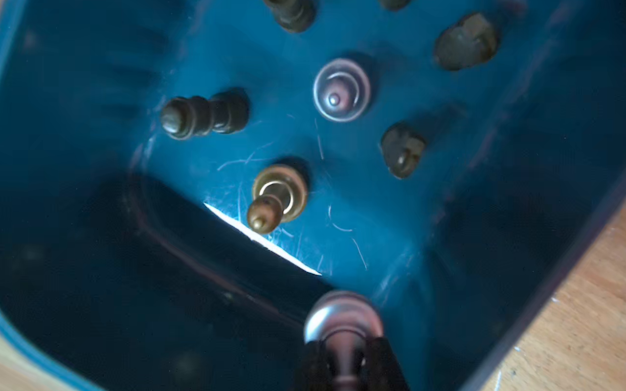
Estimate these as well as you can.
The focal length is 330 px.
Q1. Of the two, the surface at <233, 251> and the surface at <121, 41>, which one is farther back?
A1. the surface at <233, 251>

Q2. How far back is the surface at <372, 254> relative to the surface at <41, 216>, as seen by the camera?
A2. 3.5 cm

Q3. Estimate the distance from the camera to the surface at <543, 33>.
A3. 12.7 cm

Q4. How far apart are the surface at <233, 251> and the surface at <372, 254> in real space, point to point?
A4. 7.0 cm

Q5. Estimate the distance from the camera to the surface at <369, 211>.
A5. 15.9 cm

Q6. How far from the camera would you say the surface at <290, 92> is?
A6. 14.9 cm

